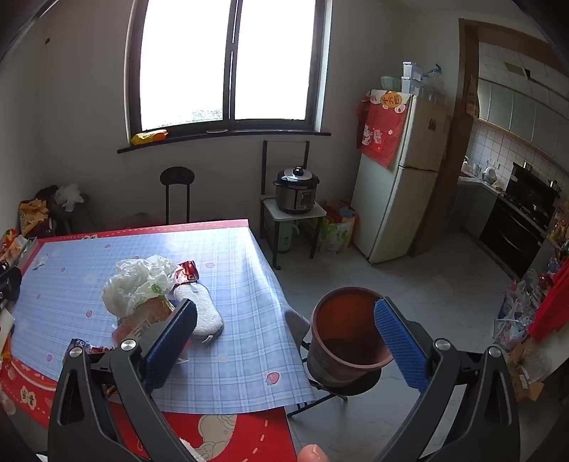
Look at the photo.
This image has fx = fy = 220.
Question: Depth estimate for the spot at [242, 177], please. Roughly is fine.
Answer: 1.6 metres

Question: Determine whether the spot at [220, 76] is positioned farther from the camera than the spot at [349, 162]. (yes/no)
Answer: no

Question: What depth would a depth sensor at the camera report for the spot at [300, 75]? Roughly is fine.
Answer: 1.4 metres

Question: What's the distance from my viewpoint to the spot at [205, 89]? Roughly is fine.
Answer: 1.2 metres

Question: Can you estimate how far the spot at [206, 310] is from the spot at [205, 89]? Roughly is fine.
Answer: 1.5 metres

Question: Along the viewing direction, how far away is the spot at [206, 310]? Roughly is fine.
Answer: 0.5 metres

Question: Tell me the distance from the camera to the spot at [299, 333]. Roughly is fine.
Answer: 0.5 metres

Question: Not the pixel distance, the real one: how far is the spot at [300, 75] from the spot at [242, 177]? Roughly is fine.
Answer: 1.0 metres

